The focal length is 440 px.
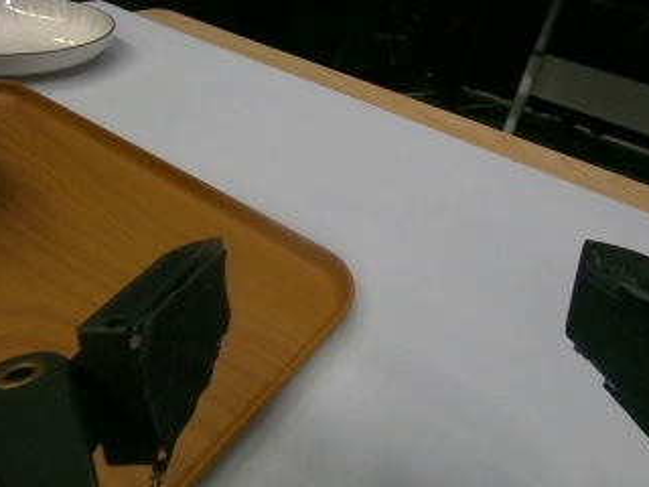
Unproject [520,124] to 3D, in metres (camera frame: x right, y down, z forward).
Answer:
(0.790, -0.479, 1.720)

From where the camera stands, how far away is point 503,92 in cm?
170.1

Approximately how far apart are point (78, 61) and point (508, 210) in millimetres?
411

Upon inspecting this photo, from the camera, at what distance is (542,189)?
36.0cm

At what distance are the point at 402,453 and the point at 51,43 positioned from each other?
0.527 meters

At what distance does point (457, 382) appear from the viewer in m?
0.215

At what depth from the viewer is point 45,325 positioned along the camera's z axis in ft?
0.715

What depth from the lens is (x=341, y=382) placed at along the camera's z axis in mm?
211

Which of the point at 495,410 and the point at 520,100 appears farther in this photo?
the point at 520,100

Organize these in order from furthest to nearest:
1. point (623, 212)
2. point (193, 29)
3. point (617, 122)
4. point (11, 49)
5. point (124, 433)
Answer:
point (617, 122) > point (193, 29) > point (11, 49) > point (623, 212) > point (124, 433)

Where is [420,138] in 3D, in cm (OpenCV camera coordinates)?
(9.1, -9.8, 40.7)

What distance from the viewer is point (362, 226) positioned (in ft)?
0.990

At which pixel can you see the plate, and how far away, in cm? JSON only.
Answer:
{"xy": [11, 35], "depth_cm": 48.4}

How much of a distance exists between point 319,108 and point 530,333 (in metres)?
0.294

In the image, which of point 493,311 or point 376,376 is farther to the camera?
point 493,311

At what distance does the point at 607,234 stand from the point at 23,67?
504mm

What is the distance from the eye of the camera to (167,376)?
6.9cm

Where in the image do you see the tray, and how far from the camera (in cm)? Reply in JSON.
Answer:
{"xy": [78, 234], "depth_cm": 26.8}

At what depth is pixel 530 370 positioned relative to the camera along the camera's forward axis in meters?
0.224
